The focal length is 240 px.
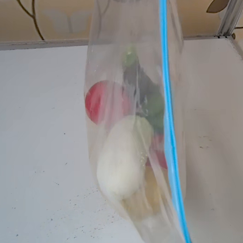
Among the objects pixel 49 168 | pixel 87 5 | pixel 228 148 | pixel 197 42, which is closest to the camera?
pixel 49 168

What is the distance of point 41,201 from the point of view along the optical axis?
1.366ft

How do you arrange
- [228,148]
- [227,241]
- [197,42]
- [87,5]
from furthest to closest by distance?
[197,42]
[87,5]
[228,148]
[227,241]

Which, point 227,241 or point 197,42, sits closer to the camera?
point 227,241

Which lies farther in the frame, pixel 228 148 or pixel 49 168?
pixel 228 148

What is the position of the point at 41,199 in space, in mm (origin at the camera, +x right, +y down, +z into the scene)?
(-116, 116, 417)

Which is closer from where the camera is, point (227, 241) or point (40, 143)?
point (227, 241)

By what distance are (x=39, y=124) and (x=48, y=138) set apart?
0.033 metres

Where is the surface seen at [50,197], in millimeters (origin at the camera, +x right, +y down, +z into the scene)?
(-104, 115, 419)

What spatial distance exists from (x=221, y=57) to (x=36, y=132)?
0.499 metres

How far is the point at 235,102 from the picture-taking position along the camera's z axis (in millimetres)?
561

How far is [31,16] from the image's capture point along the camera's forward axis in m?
0.635

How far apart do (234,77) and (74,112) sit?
0.417 m

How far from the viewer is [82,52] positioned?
1.998ft

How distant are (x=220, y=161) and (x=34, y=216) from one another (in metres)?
0.339

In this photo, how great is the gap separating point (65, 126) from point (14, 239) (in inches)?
7.52

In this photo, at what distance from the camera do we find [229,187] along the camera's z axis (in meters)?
0.429

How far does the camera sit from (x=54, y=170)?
1.460 feet

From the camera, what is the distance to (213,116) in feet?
1.742

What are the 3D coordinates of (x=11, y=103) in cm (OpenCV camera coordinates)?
(-18.5, -2.7, 51.8)

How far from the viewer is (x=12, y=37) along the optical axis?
66.4 cm

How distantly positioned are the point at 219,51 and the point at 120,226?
537mm

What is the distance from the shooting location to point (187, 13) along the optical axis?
0.707 metres
